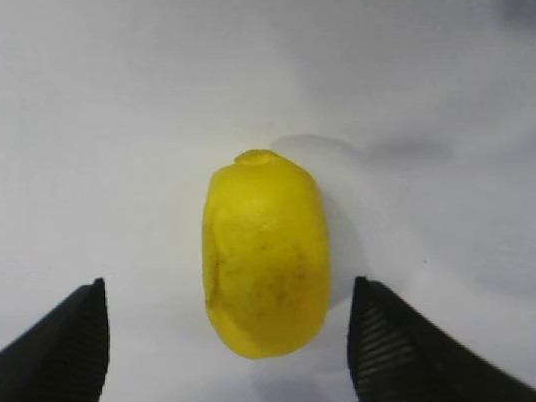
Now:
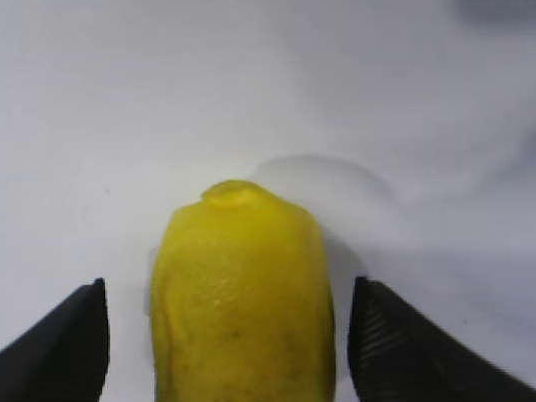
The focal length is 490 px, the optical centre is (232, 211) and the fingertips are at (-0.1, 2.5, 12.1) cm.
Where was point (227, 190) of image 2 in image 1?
[253, 155]
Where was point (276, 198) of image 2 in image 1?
[288, 161]
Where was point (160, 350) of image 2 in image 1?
[210, 260]
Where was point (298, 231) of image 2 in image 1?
[304, 180]
